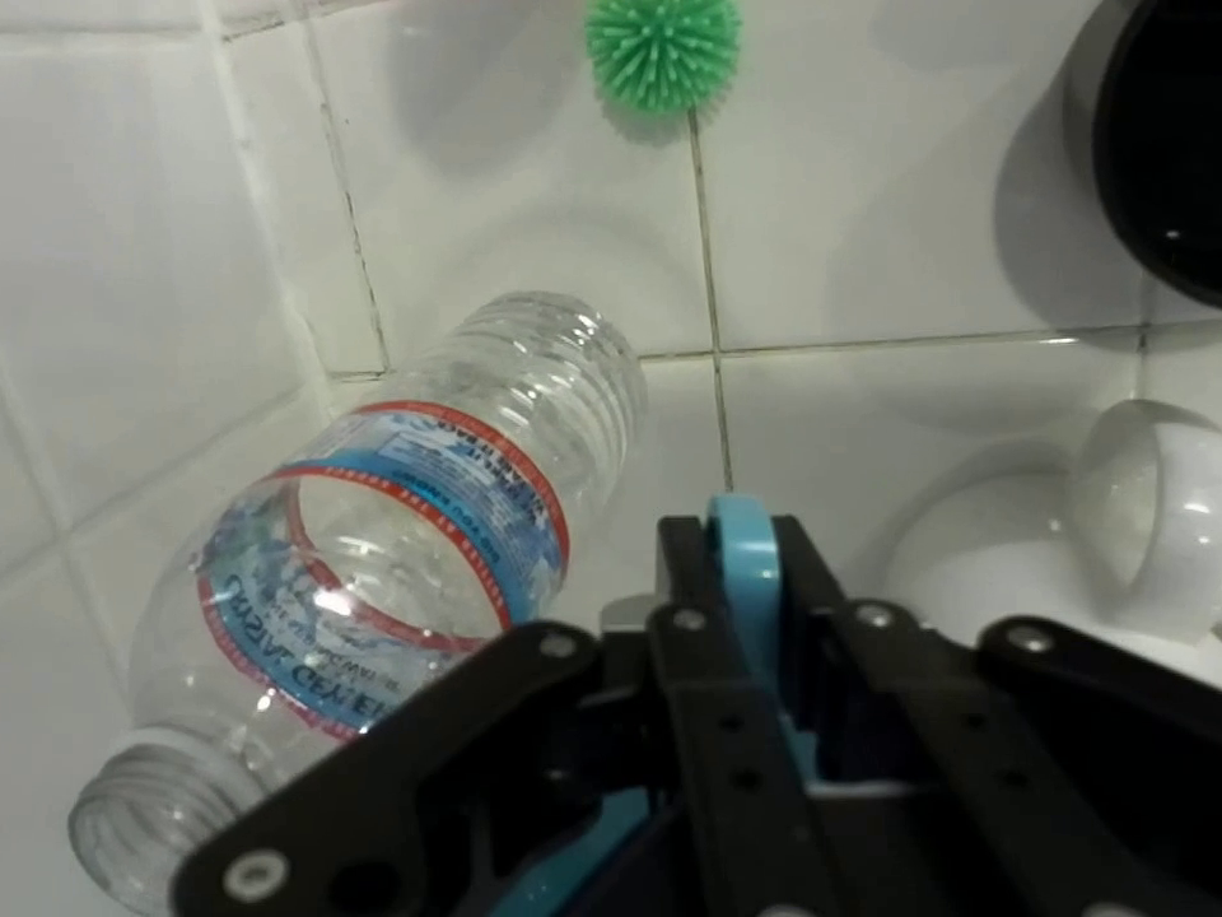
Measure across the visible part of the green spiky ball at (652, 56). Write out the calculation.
Physical size ≈ 3.5 cm
Opposite edges: (591, 56), (736, 56)
Size in the image = 736 − 591 = 145 px
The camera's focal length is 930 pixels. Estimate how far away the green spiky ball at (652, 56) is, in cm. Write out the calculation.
Depth = focal length × physical size ÷ size in the image = 930 × 3.5 ÷ 145 = 22.4 cm
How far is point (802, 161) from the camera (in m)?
0.252
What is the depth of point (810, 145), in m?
0.249
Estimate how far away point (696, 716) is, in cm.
9.8
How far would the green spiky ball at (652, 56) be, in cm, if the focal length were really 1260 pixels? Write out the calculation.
Depth = focal length × physical size ÷ size in the image = 1260 × 3.5 ÷ 145 = 30.4 cm
